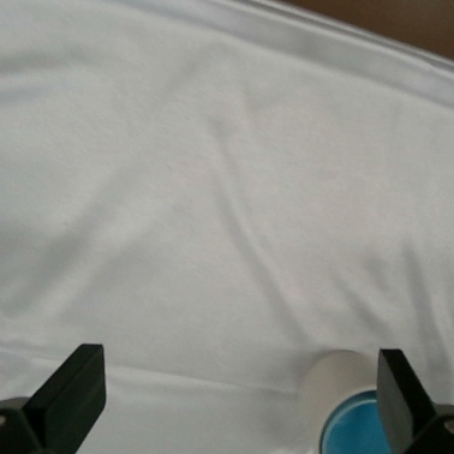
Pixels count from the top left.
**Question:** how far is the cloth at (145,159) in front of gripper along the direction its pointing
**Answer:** 25.7 cm

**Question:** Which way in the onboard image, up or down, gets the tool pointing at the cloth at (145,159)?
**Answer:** up

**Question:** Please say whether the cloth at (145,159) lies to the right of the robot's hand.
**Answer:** no

